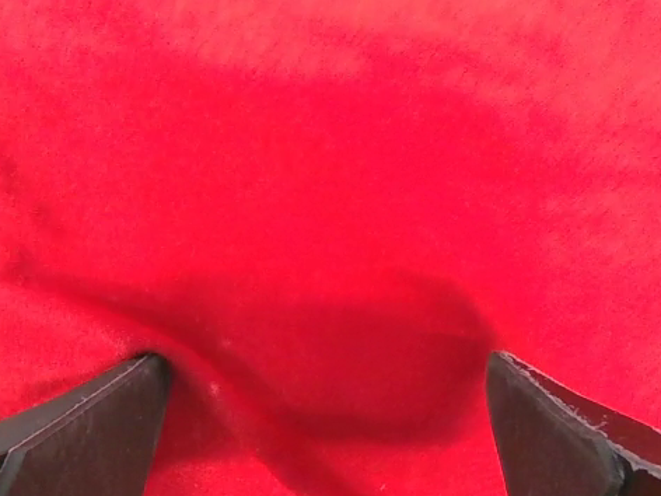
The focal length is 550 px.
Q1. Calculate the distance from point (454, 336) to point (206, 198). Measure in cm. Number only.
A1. 7.5

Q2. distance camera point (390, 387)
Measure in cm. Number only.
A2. 14.8

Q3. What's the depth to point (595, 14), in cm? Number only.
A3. 13.7

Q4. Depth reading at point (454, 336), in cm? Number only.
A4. 14.7

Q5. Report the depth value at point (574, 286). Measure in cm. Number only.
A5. 14.9

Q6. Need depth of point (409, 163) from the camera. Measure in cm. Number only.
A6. 14.2

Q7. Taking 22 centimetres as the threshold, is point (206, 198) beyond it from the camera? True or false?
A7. false

